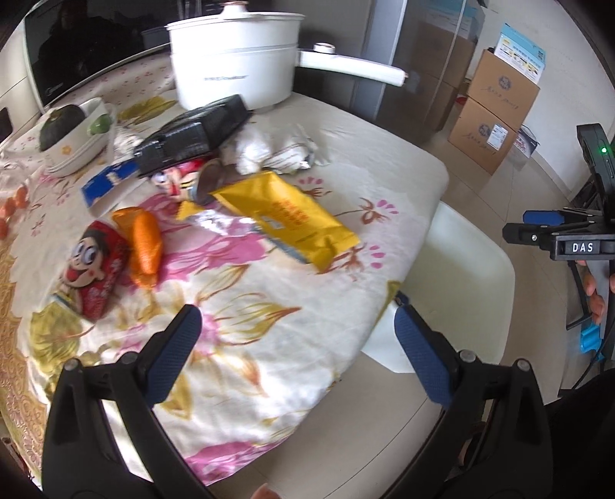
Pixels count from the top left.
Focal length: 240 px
Check: the orange packet at (143, 246) nearer than 4 inches to camera? Answer: no
distance camera the surface at (175, 119)
I need it in inches. Answer: 8.4 inches
What's the z-distance of the yellow wrapper at (291, 214) from the camera (inches)? Answer: 8.5 inches
Depth reading at the black packet at (192, 134) (inches)? Answer: 6.7 inches
Need depth of the white pot at (234, 57) from the camera. I need it in inches. Answer: 9.7 inches
What is the depth value of the blue-white carton at (107, 184) (inches)? Answer: 8.2 inches
How far is the floral tablecloth at (268, 306) from where the picture was taken (inches)? Answer: 6.9 inches
The surface at (414, 228) further away than the surface at (132, 81)? Answer: no
